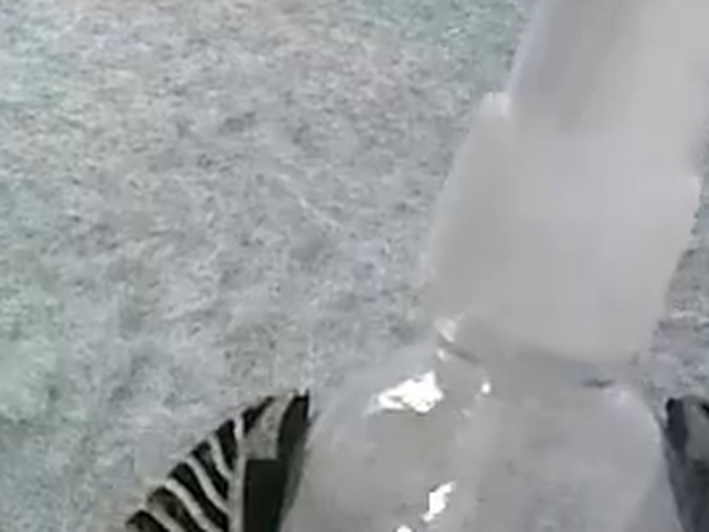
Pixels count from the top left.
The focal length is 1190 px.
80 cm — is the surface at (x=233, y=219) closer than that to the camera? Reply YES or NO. YES
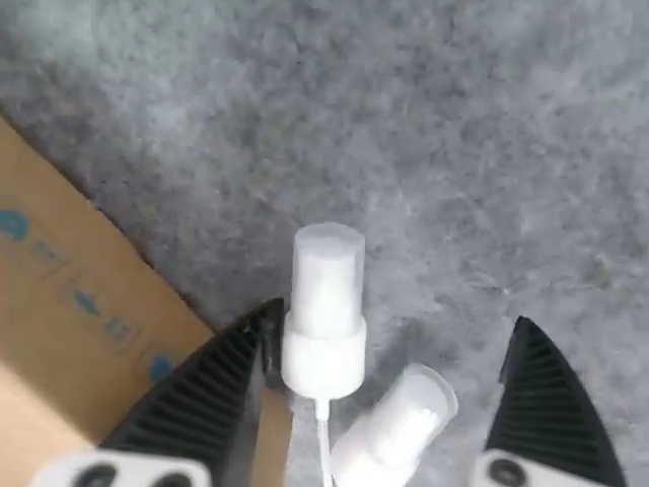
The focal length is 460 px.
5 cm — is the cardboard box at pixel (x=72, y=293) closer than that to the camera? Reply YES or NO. NO
